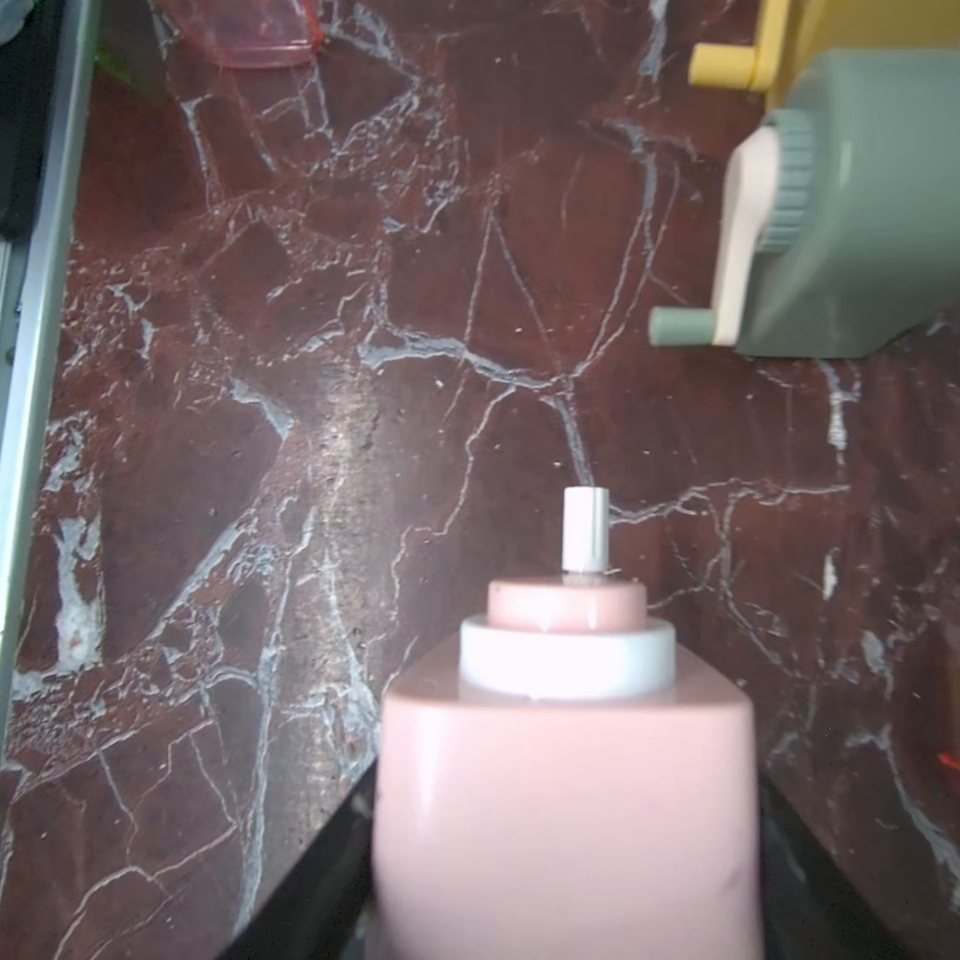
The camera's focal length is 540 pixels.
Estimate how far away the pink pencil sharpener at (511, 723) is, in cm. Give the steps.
True size ~ 4.9 cm
Opposite edges: (381, 723), (754, 723)
Apparent size = 754 - 381 = 373 px
Depth = focal length * true size / apparent size = 540 * 4.9 / 373 = 7.1 cm
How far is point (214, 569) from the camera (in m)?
0.20
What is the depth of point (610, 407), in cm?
20.5
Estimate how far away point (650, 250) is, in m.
0.21
